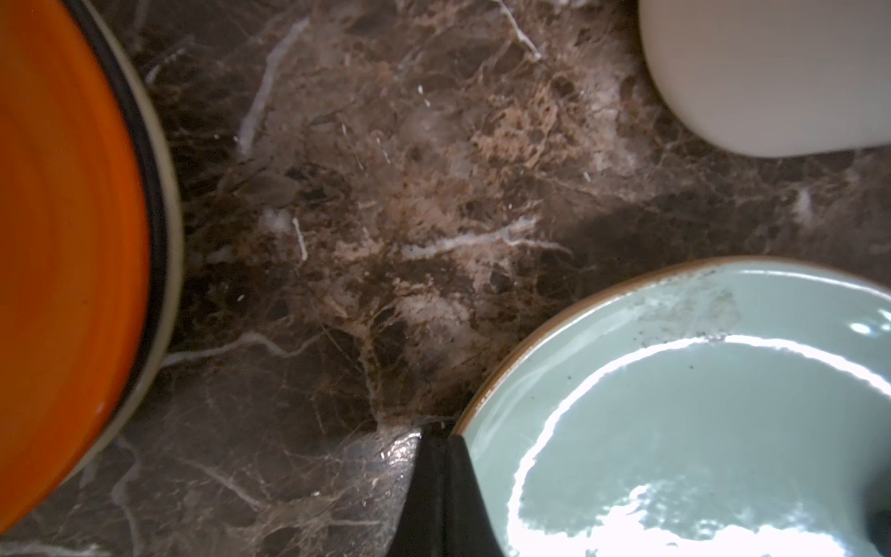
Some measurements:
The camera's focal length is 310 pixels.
Work out how far the gripper fingertips are from the teal-banded plate at pixel (682, 424). -> around 8.9 centimetres
Determine the left-right offset of the orange plate at pixel (72, 202) from the fingertips. -> left 7.8 centimetres
What advance is still needed to bring the fingertips level with the orange plate at pixel (72, 202)? -> around 0.6 centimetres
Which way, up or down in its own camera frame, should the end effector shift to point directly at the orange plate at pixel (72, 202)? -> up
